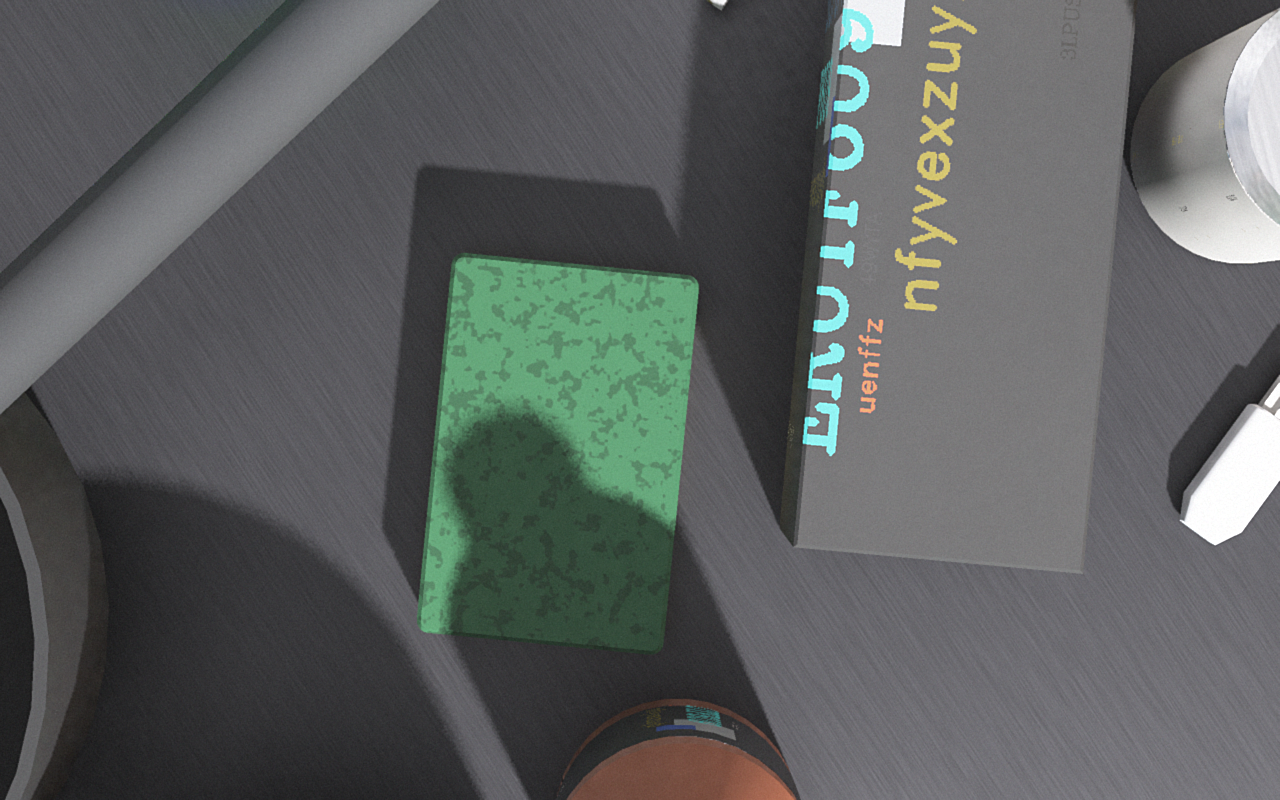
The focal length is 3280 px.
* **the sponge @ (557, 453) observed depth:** 76.6 cm
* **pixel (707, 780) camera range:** 69.7 cm
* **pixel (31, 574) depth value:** 69.7 cm
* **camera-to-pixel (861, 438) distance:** 71.9 cm
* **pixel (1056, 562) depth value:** 71.9 cm
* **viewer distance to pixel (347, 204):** 79.0 cm
